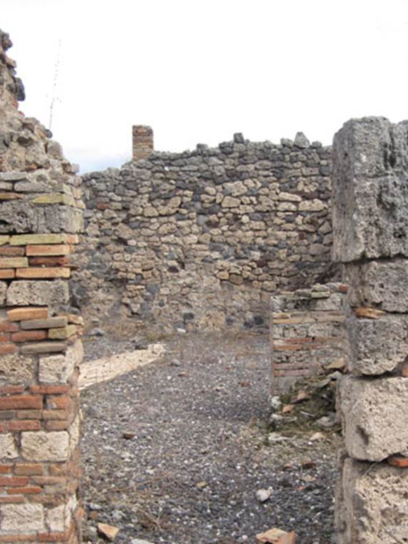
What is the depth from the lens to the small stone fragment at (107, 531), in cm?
455.5
